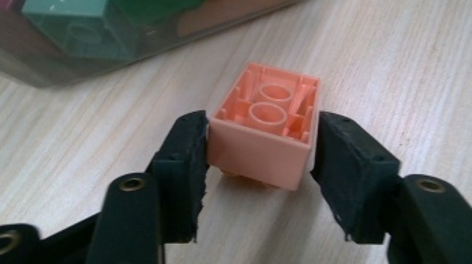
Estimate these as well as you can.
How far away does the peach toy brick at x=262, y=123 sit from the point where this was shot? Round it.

9 cm

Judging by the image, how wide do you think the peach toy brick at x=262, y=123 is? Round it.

3 cm

